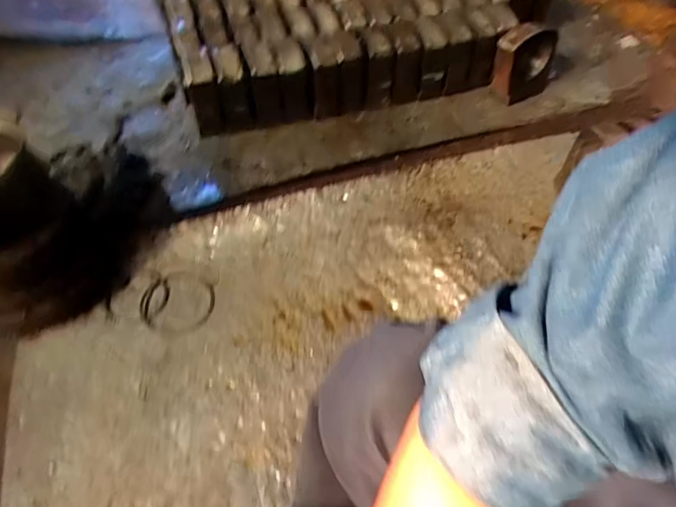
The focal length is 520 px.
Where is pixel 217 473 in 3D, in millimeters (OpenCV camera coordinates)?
(-185, 338, 801)

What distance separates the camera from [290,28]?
1413 millimetres

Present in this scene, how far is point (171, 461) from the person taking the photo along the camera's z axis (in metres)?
0.812

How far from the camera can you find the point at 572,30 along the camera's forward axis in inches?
63.41

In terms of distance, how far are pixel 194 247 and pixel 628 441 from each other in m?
0.945

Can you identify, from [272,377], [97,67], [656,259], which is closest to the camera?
[656,259]

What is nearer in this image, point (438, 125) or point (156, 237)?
point (156, 237)

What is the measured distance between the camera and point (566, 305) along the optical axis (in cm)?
23.9

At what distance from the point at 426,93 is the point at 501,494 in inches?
50.36

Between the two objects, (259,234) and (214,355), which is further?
(259,234)

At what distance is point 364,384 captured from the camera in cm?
36.1

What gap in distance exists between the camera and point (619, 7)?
1844 millimetres

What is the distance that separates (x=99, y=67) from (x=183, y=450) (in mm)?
1365

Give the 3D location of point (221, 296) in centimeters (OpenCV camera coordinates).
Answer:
(-22.4, 8.3, 100.6)

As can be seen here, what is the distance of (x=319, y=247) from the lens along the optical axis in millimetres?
1065

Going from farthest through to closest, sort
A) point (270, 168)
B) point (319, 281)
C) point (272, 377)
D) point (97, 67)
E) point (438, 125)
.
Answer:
point (97, 67), point (438, 125), point (270, 168), point (319, 281), point (272, 377)

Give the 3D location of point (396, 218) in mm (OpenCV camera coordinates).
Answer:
(123, -75, 1104)

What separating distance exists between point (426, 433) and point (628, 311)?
0.405 ft

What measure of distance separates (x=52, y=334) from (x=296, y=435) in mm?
485

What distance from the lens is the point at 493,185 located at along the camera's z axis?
115.3cm

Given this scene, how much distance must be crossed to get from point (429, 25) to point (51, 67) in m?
1.161

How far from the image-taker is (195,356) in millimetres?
926

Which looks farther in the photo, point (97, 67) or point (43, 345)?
point (97, 67)
